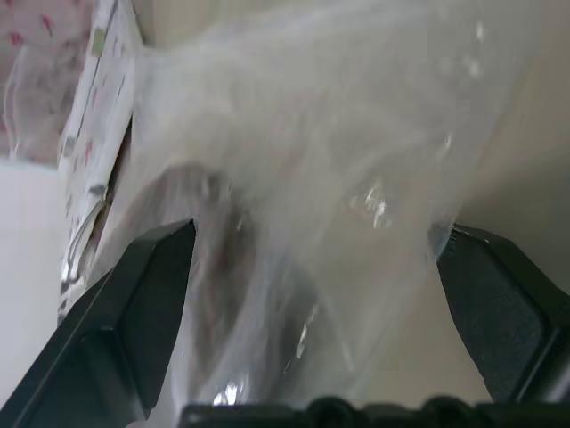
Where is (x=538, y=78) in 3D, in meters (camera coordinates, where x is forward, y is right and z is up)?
(0.083, 0.061, 0.033)

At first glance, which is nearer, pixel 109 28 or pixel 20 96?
pixel 109 28

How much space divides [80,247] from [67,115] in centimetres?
20.9

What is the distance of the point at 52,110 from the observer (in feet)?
1.469

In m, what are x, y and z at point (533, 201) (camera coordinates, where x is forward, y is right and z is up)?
(0.080, 0.058, 0.003)

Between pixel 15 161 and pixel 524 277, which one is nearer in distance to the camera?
pixel 524 277

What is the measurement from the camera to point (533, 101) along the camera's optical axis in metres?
0.083

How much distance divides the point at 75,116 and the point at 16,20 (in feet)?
0.760

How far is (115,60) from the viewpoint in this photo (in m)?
0.311

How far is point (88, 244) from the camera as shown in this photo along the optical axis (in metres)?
0.325

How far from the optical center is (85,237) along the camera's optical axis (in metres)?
0.322

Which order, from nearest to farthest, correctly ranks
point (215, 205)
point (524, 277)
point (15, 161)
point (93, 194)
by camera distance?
point (524, 277) → point (215, 205) → point (93, 194) → point (15, 161)

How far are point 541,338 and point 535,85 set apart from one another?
60 mm

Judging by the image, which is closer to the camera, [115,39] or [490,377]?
[490,377]

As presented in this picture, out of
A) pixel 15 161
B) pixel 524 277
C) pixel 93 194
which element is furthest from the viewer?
pixel 15 161

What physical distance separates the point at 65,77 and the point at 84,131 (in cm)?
14.2

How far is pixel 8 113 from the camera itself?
509 millimetres

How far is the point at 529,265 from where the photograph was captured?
0.070 metres

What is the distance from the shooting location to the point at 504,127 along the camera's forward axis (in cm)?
8.7

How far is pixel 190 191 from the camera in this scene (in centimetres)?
16.0

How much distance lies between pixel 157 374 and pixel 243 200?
0.077 meters

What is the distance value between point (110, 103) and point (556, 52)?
320 mm

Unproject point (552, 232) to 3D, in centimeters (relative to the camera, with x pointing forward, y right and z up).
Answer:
(7.6, 6.0, -0.4)
